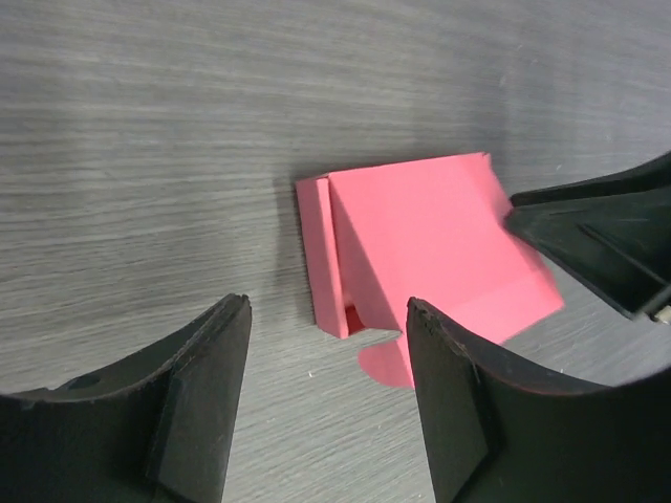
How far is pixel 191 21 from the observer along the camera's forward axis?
176mm

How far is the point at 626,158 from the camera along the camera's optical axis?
1.390 feet

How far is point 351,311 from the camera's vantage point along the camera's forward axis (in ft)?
0.685

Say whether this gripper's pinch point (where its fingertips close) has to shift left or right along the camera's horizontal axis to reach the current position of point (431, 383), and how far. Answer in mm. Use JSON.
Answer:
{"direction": "right", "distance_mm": 28}

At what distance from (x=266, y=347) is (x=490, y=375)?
0.508 ft

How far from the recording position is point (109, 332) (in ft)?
0.559

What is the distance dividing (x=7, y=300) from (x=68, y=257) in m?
0.025

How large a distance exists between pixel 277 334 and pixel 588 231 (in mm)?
171

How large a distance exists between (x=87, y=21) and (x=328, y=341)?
183mm

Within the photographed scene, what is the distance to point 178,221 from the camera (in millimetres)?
182

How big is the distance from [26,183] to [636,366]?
2.020ft

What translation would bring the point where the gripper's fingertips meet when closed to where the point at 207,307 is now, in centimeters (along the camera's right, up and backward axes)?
(-5.7, -0.7, -4.3)

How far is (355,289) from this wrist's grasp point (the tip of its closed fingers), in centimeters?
4.8

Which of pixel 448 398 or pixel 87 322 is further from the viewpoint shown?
pixel 87 322

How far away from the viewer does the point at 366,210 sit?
19.4 cm

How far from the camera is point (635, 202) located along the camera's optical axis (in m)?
0.197

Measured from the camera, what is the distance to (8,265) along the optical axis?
0.149 m

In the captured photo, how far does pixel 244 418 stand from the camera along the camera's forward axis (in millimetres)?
209

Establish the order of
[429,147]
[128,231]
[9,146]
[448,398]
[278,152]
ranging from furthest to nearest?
1. [429,147]
2. [278,152]
3. [128,231]
4. [9,146]
5. [448,398]

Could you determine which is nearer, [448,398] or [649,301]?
[448,398]

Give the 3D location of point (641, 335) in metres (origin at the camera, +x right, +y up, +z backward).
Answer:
(0.370, -0.100, -0.494)

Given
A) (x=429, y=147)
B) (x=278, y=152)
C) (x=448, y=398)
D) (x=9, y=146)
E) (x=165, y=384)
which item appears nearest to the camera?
(x=165, y=384)

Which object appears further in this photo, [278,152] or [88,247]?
[278,152]

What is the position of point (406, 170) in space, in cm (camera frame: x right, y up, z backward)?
(3.7, 4.4, -21.6)

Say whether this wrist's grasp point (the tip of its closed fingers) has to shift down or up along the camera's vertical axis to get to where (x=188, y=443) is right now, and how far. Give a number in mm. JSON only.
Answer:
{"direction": "down", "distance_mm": 21}

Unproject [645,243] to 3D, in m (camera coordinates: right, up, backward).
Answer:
(0.156, 0.005, -0.205)

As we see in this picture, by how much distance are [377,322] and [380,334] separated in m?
0.071
